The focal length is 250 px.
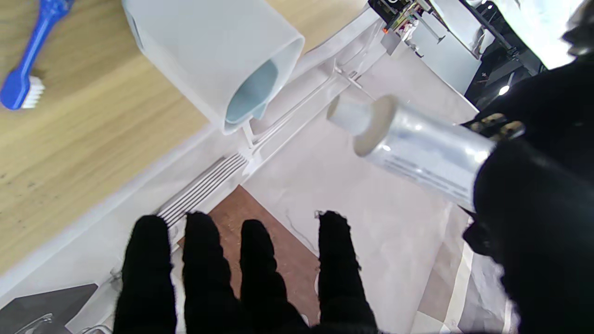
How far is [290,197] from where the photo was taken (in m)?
0.563

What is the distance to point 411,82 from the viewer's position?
905mm

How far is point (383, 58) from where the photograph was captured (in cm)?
90.6

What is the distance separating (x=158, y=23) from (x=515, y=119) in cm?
26.0

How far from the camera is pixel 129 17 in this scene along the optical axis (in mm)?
188

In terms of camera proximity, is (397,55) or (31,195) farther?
(397,55)

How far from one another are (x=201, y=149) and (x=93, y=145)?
0.736 ft

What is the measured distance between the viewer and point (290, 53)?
0.695ft

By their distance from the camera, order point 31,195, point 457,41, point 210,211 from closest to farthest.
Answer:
point 31,195 → point 210,211 → point 457,41

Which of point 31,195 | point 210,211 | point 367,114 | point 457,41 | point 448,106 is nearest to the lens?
point 367,114

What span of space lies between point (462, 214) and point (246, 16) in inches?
31.66

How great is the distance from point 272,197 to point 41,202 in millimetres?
360

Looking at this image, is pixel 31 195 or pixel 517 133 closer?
pixel 517 133

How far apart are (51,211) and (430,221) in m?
0.779

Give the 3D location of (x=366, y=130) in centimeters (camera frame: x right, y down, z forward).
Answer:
(3.9, -2.0, 12.6)

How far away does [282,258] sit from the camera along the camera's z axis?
1.618ft

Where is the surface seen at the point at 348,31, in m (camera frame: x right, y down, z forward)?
(0.200, -0.473, 0.857)

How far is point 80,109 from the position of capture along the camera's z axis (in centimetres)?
23.0

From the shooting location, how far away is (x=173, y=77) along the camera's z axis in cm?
20.5

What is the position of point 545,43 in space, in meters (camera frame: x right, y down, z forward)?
(1.176, -0.584, 1.136)

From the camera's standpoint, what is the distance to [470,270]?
654 millimetres

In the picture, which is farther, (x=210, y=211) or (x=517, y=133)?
(x=210, y=211)

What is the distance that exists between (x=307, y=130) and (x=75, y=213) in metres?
0.489
